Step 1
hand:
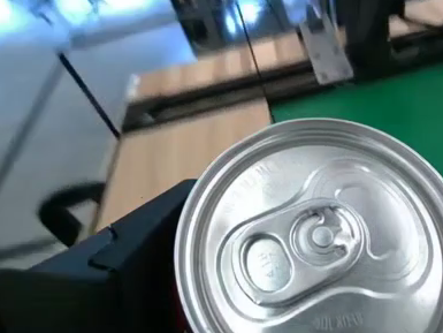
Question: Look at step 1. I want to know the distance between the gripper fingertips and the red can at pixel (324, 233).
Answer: 1.3 in

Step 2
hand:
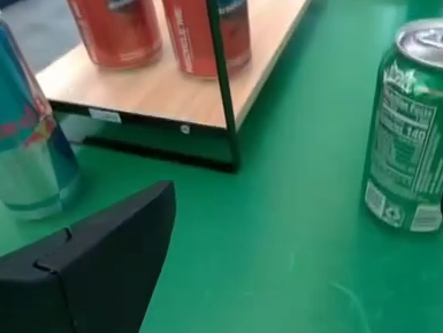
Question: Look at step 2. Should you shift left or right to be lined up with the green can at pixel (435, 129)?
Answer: Right

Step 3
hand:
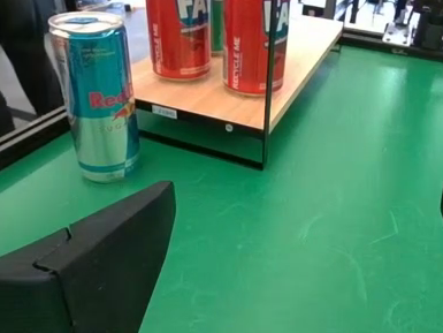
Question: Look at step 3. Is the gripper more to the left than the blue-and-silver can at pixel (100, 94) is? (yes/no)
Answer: No

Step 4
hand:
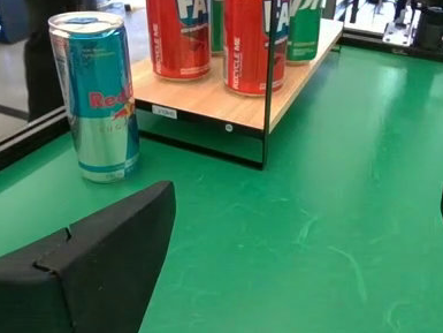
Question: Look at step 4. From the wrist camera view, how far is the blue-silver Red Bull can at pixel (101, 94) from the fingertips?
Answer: 9.2 in

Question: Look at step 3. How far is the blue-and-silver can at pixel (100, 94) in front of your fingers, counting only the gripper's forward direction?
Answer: 7.2 in

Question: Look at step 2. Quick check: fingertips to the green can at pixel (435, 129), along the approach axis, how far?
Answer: 3.0 in

